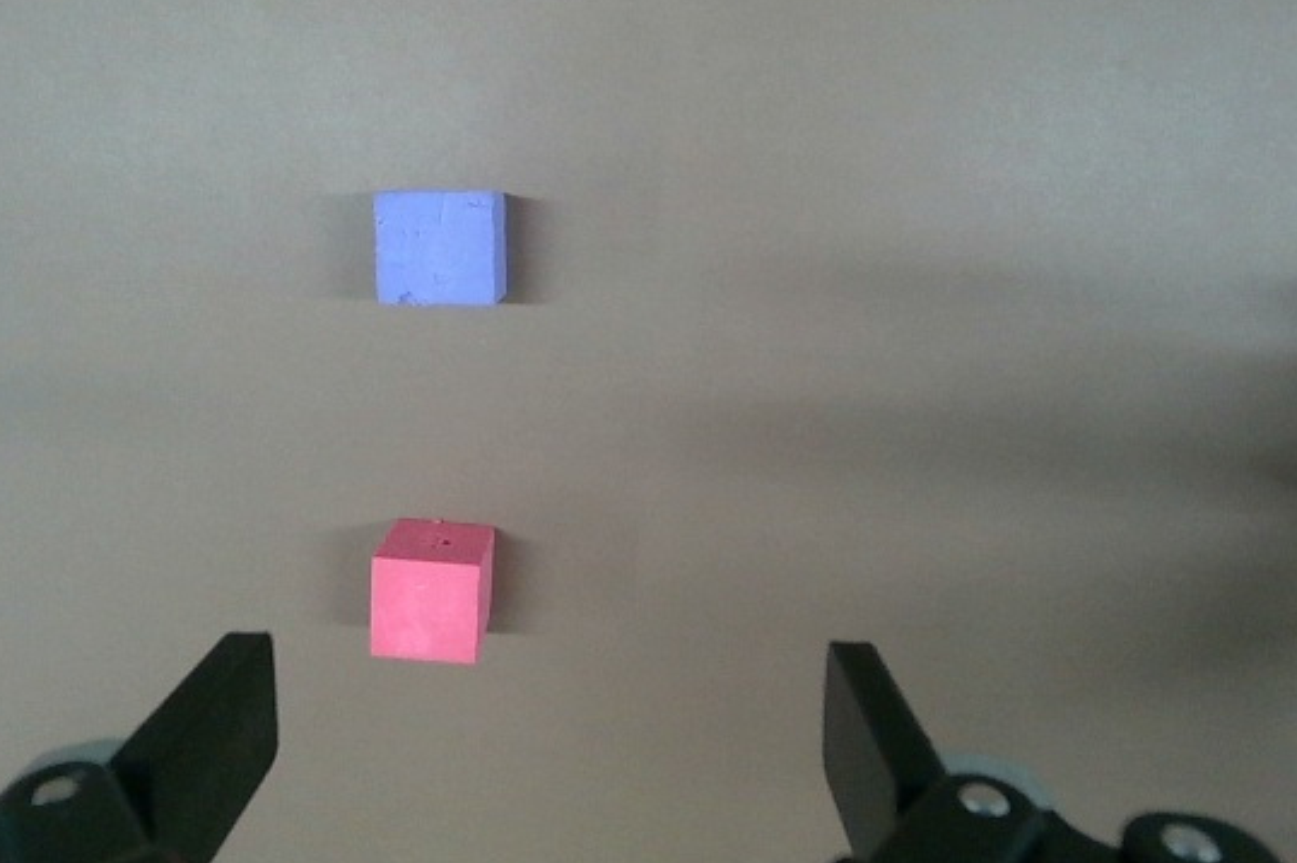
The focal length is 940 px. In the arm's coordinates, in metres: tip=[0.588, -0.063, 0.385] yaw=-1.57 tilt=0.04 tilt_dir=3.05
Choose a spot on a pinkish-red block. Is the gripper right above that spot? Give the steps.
Pinkish-red block: pixel (435, 565)
Going straight down, the gripper lands at: (595, 364)
Offset right in the image ≈ -0.090 m
Offset up in the image ≈ -0.103 m
Image right, in the arm's axes = (cos(yaw), sin(yaw)) = (cos(-1.57), sin(-1.57)) = (0.001, -1.000)
Image up, in the arm's axes = (-sin(yaw), cos(yaw)) = (1.000, 0.001)
Move = offset right · image right + offset up · image up = -0.090 · (0.001, -1.000) + (-0.103) · (1.000, 0.001) = (-0.103, 0.090) m
Target = tip + move = (0.588, -0.063) + (-0.103, 0.090) = (0.485, 0.027) m
Distance to move = √((-0.103)² + 0.090²) = 0.137 m
Lined up (within 0.02 m)? 0.137 ≥ 0.02, so no
